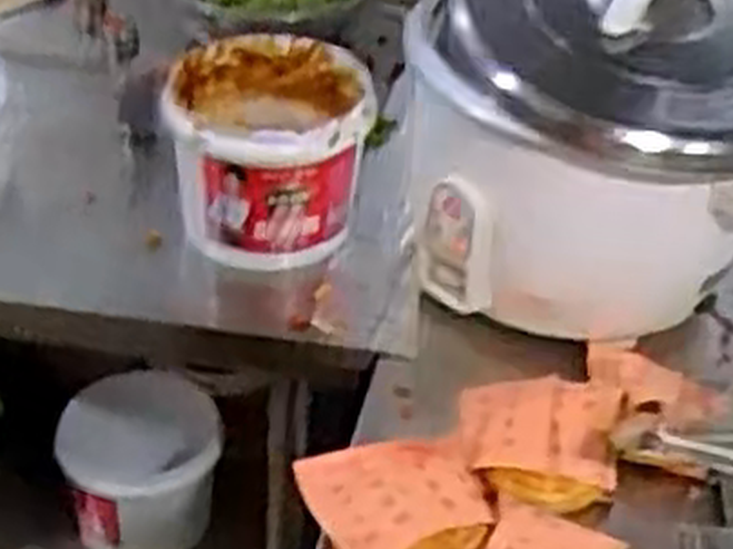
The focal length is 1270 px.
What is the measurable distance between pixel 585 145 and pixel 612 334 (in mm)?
218

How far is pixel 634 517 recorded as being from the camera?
3.231ft

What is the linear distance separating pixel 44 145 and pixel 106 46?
14.2cm

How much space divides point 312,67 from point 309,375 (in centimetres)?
26.7

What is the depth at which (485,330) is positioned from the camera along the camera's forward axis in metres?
1.09

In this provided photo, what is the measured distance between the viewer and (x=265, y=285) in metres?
1.10

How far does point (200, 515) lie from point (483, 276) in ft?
1.65

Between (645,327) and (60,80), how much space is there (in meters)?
0.62

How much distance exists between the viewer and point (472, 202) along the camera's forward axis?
98.9cm

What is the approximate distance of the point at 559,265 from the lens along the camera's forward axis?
98.9 cm

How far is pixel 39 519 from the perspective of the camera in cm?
133.1

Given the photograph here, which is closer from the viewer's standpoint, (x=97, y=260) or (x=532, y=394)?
(x=532, y=394)

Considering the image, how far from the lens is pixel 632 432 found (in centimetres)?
89.8

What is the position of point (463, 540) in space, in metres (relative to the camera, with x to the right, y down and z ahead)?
(0.067, 0.185, 0.877)

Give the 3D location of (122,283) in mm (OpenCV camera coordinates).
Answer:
(-217, 8, 1122)

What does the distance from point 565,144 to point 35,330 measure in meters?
0.47

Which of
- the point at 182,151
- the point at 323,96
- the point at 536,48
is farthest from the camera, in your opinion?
the point at 323,96

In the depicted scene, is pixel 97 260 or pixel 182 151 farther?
pixel 97 260

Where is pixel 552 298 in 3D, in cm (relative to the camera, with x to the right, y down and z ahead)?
(14.7, 1.9, 101.0)

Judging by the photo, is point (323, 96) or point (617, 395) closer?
point (617, 395)

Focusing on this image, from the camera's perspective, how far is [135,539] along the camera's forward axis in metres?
1.36

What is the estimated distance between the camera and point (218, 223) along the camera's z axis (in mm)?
1071

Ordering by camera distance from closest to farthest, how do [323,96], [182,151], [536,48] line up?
[536,48], [182,151], [323,96]
